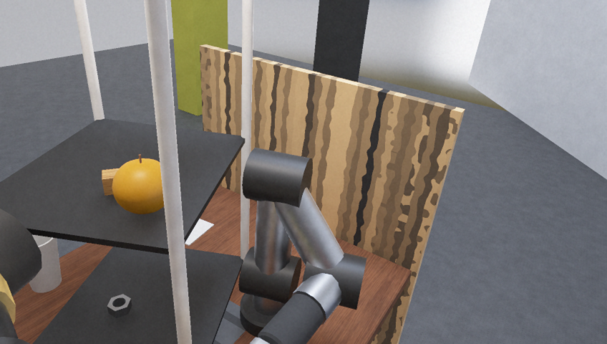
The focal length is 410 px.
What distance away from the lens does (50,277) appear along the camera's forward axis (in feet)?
2.350

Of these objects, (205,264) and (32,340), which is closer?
(32,340)

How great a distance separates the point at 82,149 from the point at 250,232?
40.5cm

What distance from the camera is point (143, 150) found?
63.2 cm

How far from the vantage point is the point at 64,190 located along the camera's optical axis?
521mm

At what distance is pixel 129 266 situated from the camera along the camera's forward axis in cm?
78.6

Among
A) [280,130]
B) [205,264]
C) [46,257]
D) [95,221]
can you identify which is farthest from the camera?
[280,130]

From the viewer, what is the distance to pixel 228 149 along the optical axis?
658 millimetres

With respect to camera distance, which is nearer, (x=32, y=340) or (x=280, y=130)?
(x=32, y=340)

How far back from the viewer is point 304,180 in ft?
1.869

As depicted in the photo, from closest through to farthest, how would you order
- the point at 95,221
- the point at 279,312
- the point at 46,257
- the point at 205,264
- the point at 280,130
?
the point at 95,221, the point at 279,312, the point at 46,257, the point at 205,264, the point at 280,130

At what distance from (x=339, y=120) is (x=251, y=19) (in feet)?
0.933

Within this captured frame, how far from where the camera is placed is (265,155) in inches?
22.58

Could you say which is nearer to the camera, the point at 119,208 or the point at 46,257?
the point at 119,208

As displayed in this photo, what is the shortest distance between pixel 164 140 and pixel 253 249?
336mm

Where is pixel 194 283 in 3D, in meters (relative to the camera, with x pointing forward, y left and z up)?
(0.760, 0.201, -0.205)

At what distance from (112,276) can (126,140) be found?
272 millimetres

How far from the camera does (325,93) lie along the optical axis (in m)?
0.815

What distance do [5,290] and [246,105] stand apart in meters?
0.413

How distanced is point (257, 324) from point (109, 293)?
27.5cm

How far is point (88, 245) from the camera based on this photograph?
2.754 feet

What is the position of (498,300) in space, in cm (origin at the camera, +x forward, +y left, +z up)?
(191.9, -90.5, -59.6)

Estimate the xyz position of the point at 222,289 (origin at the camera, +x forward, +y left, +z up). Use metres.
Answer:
(0.754, 0.148, -0.213)
